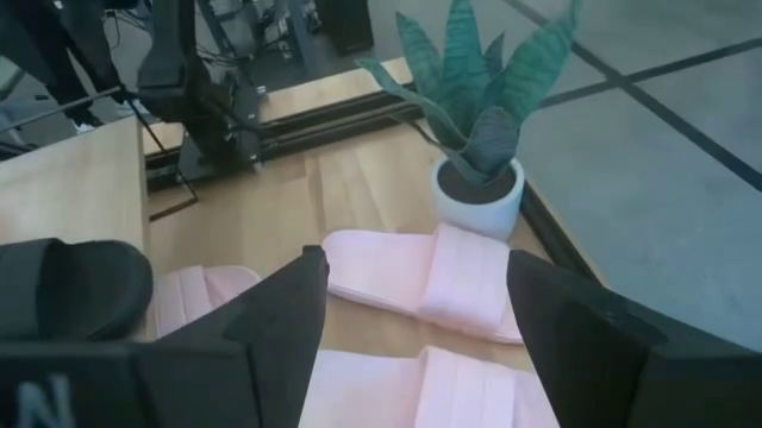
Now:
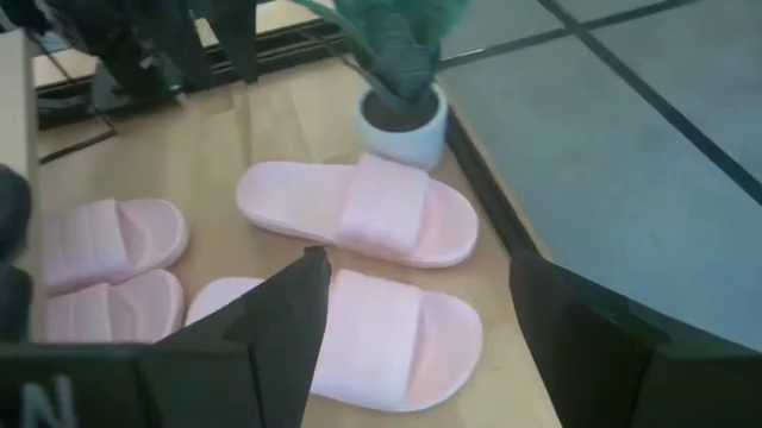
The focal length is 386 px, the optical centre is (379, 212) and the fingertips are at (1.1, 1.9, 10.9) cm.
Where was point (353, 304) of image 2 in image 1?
[446, 386]
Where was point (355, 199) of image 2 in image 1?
[436, 271]
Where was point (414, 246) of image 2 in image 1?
[500, 321]
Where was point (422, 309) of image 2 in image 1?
[515, 390]
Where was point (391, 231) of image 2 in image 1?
[475, 305]
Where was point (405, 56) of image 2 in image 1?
[494, 137]
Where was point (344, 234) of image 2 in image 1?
[427, 307]
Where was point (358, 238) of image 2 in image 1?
[442, 311]
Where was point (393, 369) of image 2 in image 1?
out of view
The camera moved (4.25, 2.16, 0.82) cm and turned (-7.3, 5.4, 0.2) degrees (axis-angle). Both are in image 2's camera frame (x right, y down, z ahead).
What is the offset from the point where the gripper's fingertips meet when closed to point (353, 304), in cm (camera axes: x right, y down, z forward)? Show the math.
Same point in image 1: (446, 386)
Lens distortion: small
With the camera's turn undone = (446, 386) rotated by (7.3, -5.4, -0.2) degrees = (407, 328)
Shift in x = 407 - 353 = 54 px
Pixels from centre = 407 - 379 = 28 px
Depth = (focal length * move right - pixels from centre * move ahead) / shift = (386 * 4.25 - 28 * 0.82) / 54 = (1640.5 - 22.96) / 54 = 1617.54 / 54 = 30.0 cm
Right of the camera = (x - centre x) * depth / focal length = (353 - 379) * 30.0 / 386 = -2.0 cm
Down from the camera = (y - centre y) * depth / focal length = (304 - 212) * 30.0 / 386 = 7.2 cm
From the fingertips = (right, down, depth) - fingertips = (-2.0, 7.2, 30.0) - (1.1, 1.9, 10.9) = (-3.1, 5.3, 19.1) cm
Between the fingers? no
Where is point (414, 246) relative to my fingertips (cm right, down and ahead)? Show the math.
Same point in image 1: (500, 321)
Lens distortion: small
With the camera's turn undone = (500, 321) rotated by (7.3, -5.4, -0.2) degrees = (459, 267)
Shift in x = 459 - 414 = 45 px
Pixels from centre = 459 - 379 = 80 px
Depth = (focal length * move right - pixels from centre * move ahead) / shift = (386 * 4.25 - 80 * 0.82) / 45 = (1640.5 - 65.6) / 45 = 1574.9 / 45 = 35.0 cm
Right of the camera = (x - centre x) * depth / focal length = (414 - 379) * 35.0 / 386 = 3.2 cm
Down from the camera = (y - centre y) * depth / focal length = (246 - 212) * 35.0 / 386 = 3.1 cm
From the fingertips = (right, down, depth) - fingertips = (3.2, 3.1, 35.0) - (1.1, 1.9, 10.9) = (2.1, 1.2, 24.1) cm
Between the fingers? no
